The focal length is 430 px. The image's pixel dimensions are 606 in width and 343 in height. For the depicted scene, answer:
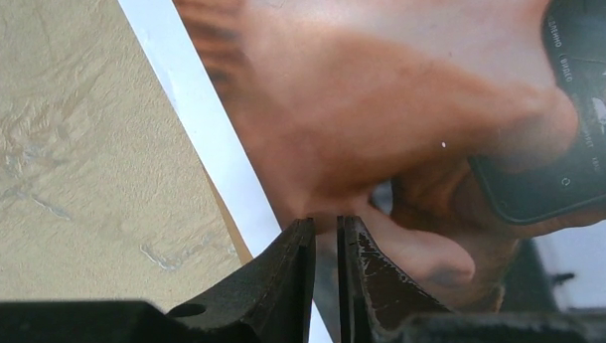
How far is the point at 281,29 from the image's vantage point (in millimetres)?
129

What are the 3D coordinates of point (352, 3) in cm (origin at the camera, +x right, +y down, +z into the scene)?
(1.4, -4.9, 12.1)

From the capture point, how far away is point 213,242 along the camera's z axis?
0.172 meters

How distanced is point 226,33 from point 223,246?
0.081 meters

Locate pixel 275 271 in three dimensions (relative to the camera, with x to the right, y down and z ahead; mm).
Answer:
(-6, 22, 97)

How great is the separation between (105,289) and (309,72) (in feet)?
0.448

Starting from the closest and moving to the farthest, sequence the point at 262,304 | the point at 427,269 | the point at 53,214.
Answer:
the point at 262,304 < the point at 427,269 < the point at 53,214

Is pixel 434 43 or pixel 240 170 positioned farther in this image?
pixel 240 170

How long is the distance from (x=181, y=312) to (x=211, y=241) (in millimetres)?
96

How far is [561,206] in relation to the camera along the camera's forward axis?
0.128 metres

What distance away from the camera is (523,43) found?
0.113 meters

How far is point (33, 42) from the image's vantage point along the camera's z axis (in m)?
0.156

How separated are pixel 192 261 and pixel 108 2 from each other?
0.326 feet

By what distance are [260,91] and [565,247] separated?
0.113m

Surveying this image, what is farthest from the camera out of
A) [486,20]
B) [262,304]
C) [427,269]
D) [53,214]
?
[53,214]

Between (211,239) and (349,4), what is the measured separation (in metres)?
0.102

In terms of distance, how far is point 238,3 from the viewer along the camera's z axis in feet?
0.426

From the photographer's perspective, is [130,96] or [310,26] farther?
[130,96]

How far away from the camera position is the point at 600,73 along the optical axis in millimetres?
110

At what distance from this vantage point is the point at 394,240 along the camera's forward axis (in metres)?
0.149

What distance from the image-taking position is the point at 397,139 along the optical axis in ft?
0.438

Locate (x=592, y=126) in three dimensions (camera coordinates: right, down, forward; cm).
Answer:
(8.5, -1.3, 11.6)
